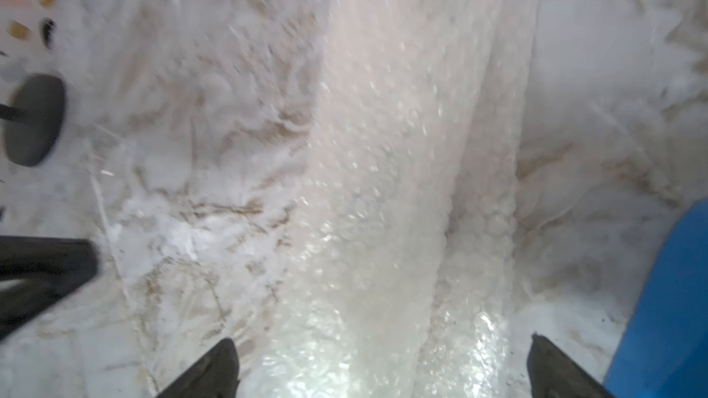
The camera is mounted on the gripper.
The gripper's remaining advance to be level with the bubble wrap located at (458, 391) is 4 cm.
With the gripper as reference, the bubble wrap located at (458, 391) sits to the right.
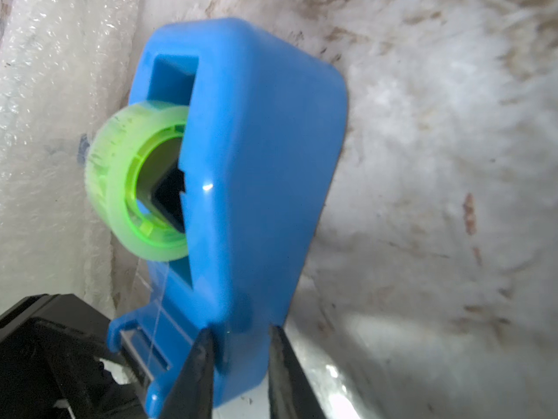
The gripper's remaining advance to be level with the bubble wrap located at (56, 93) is 13 cm.
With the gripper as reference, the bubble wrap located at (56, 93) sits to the left.
